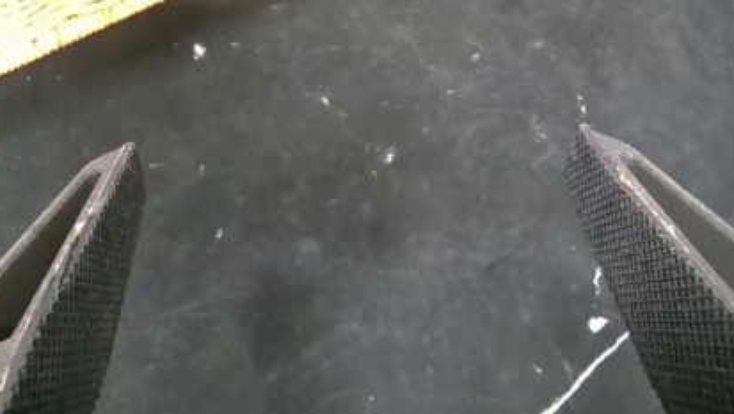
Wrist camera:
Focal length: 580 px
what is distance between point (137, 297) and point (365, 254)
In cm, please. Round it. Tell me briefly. The real-world distance between point (137, 297) and point (365, 254) is approximately 9 centimeters.
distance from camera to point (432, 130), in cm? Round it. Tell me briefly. The camera sees point (432, 130) at a depth of 25 centimeters.
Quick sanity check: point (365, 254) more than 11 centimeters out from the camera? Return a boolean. true
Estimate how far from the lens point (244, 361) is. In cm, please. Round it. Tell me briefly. The range from the camera to point (244, 361) is 20 centimeters.
